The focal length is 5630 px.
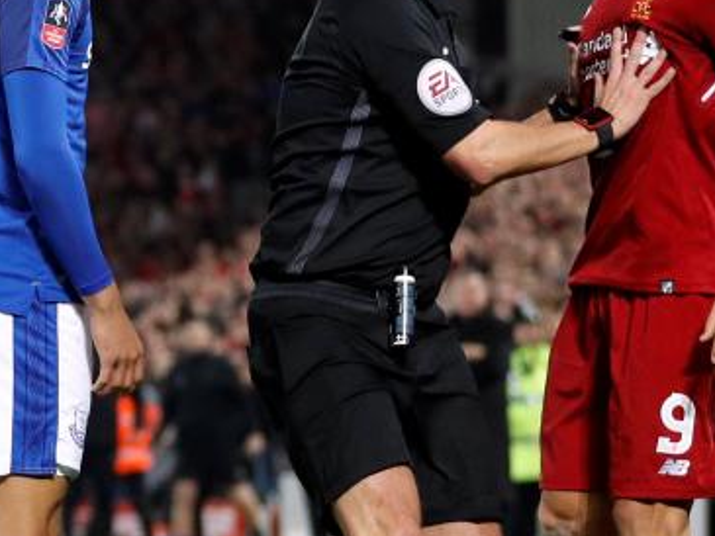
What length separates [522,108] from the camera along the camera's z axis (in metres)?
71.6

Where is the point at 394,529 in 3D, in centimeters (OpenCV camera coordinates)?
(8, 57, 1219)

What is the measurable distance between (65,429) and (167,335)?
156 ft

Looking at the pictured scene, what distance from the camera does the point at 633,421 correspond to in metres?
12.6

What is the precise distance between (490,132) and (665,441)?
81 centimetres

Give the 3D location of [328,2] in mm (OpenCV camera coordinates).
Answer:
(-66, -599, 12712)

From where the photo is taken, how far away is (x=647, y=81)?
41.7 feet

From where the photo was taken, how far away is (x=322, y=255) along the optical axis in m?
12.5

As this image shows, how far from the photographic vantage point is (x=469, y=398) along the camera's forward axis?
508 inches

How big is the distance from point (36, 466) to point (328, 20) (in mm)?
1248

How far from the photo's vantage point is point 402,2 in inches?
494

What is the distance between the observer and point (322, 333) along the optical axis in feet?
40.7

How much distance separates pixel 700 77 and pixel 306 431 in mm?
1283

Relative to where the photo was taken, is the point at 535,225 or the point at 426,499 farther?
the point at 535,225

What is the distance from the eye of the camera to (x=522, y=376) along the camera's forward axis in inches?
1637

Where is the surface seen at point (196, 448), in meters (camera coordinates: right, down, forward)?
(-1.33, 1.50, 46.57)

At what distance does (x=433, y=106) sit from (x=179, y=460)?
3519cm

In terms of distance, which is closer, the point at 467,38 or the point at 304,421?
the point at 304,421

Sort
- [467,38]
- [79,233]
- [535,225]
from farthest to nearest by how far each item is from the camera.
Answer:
[467,38]
[535,225]
[79,233]

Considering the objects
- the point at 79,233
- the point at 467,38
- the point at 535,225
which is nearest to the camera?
the point at 79,233

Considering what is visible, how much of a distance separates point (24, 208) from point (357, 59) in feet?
2.66

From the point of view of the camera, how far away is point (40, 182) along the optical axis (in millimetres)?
12076

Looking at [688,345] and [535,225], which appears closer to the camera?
[688,345]
